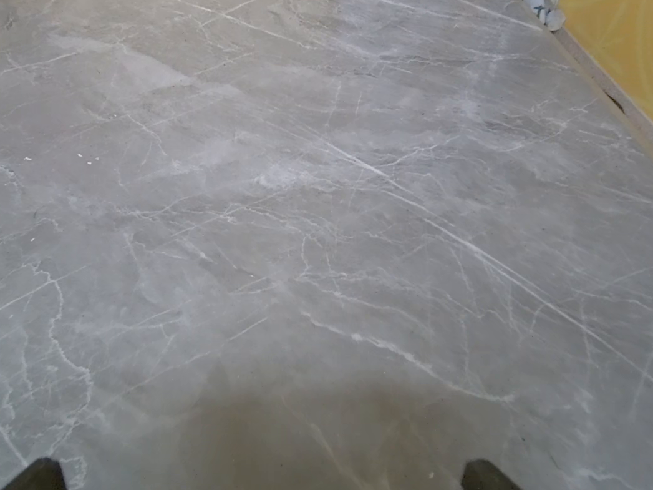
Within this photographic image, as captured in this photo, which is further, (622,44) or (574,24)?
(574,24)

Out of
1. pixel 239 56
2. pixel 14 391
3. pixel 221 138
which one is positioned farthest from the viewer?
pixel 239 56

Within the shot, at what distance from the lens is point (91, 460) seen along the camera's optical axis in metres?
0.136

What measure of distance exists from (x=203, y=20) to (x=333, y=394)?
0.282 meters

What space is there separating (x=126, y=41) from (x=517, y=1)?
31.7cm

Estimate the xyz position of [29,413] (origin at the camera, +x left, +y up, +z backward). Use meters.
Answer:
(0.111, -0.059, -0.140)

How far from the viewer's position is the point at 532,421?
171 mm

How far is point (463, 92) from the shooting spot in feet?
0.956

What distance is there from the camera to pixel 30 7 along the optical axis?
0.997 feet

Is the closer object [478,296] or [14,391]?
[14,391]

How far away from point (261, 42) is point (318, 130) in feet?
0.327

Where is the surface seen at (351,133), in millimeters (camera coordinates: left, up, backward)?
(-13, 62, -255)

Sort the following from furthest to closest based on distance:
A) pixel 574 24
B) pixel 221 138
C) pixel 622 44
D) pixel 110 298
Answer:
pixel 574 24 > pixel 622 44 > pixel 221 138 > pixel 110 298

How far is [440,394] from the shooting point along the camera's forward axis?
172mm

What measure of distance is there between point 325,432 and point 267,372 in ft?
0.096

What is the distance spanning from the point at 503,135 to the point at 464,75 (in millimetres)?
58

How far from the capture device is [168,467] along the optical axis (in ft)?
0.458

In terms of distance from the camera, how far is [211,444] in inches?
5.76

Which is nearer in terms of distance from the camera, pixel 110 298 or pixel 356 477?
pixel 356 477

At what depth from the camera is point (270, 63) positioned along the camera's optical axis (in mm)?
290

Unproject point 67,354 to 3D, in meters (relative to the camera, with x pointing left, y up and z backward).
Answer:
(0.105, -0.041, -0.155)

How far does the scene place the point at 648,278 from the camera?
8.64 inches

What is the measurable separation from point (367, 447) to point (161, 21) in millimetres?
311
